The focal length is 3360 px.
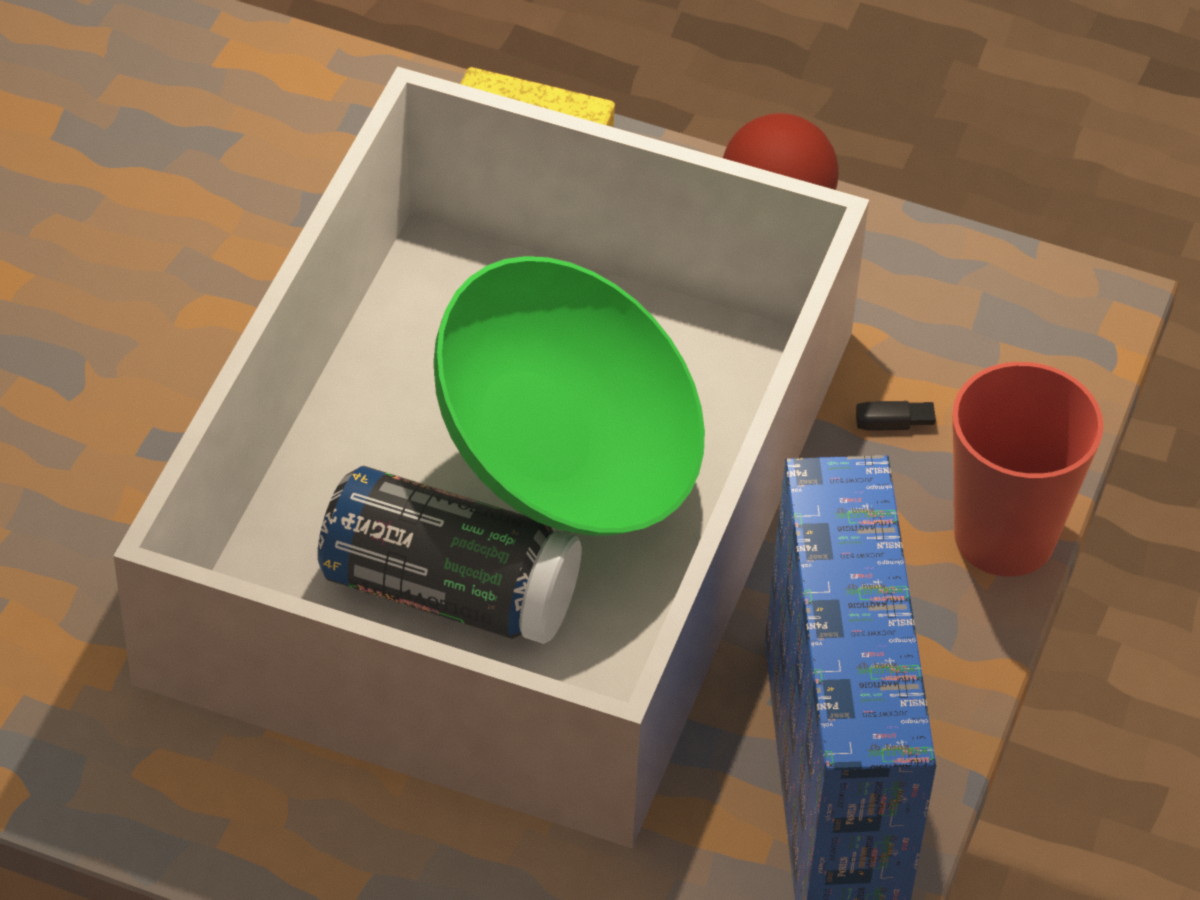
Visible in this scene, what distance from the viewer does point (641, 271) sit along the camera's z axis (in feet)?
6.841

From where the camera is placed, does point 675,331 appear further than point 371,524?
Yes

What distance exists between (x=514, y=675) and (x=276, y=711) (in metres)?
0.170

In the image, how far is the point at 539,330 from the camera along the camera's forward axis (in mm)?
1971

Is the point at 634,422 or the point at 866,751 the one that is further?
the point at 634,422

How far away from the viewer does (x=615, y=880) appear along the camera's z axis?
5.978 feet

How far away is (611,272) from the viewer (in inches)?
82.52

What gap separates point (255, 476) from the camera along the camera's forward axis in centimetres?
197.0

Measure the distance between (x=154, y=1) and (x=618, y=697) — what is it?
2.096 feet

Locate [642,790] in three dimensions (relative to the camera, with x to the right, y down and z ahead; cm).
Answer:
(2.3, 18.3, 181.2)

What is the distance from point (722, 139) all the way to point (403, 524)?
4.643 feet

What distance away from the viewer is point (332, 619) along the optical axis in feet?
5.835

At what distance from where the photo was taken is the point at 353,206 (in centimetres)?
200.1

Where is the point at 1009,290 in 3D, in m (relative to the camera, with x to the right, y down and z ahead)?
(0.256, -0.100, 2.101)

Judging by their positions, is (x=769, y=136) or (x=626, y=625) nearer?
(x=626, y=625)

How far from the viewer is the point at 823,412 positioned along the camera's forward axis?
2034 millimetres

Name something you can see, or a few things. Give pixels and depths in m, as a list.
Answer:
- plug (894, 415): 2.018 m
- bowl (567, 397): 1.969 m

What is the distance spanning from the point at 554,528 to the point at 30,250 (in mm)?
393
